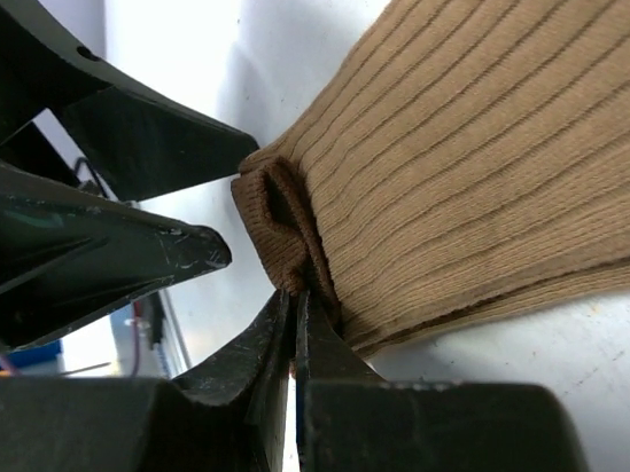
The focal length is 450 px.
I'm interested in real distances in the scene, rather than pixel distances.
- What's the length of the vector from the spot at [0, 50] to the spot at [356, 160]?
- 6.0 inches.
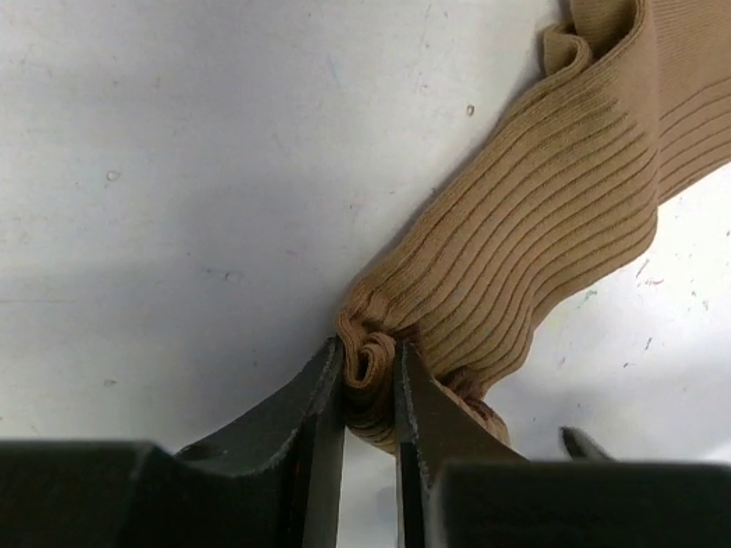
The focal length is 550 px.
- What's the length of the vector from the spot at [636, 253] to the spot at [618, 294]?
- 1.9 inches.
